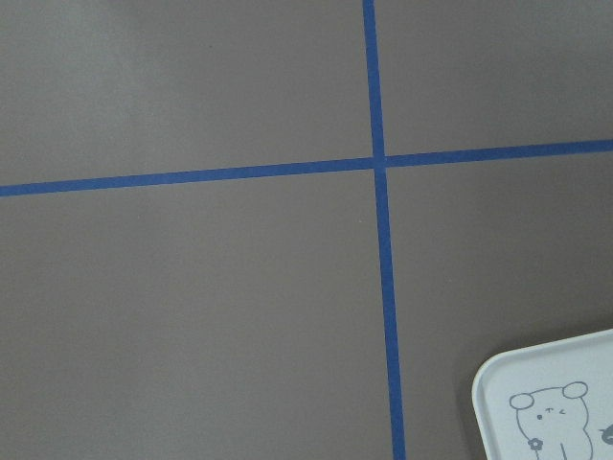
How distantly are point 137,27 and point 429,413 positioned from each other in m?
0.42

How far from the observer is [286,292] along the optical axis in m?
0.38

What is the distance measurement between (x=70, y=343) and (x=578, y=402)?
420 millimetres

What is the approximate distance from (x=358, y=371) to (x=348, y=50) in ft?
0.90

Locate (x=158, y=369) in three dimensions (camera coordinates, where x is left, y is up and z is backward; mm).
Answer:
(127, -117, -380)

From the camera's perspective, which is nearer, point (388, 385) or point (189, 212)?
point (388, 385)

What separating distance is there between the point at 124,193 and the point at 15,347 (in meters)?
0.17

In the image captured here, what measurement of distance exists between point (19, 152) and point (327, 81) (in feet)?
0.95

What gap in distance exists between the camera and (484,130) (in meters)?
0.37

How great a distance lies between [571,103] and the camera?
0.36 meters

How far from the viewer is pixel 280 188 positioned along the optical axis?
1.258ft

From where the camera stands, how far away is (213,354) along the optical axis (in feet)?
1.24

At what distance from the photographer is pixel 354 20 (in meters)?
0.39

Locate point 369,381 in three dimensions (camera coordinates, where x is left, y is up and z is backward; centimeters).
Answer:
(-5.0, -12.1, -36.1)

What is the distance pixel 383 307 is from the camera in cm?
36.6

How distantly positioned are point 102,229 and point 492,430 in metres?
0.36

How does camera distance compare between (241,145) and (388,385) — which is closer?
(388,385)

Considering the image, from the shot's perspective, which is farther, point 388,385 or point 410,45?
point 410,45

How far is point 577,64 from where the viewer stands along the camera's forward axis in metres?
0.37

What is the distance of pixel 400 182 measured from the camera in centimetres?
37.3

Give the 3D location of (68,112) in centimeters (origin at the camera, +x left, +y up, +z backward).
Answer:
(22.0, 11.1, -41.1)
